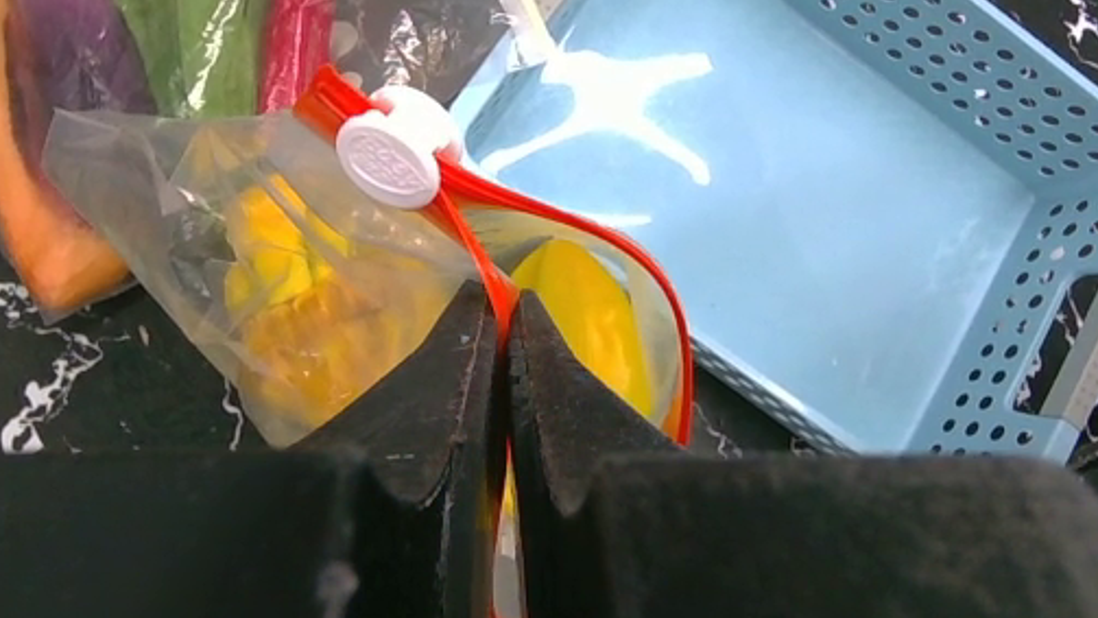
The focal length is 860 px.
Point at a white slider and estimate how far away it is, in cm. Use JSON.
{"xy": [389, 145], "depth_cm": 11.4}
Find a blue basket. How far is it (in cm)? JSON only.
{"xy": [869, 177], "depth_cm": 45.4}
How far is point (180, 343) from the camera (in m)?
0.382
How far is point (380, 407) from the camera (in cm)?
9.1
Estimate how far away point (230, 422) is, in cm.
38.0
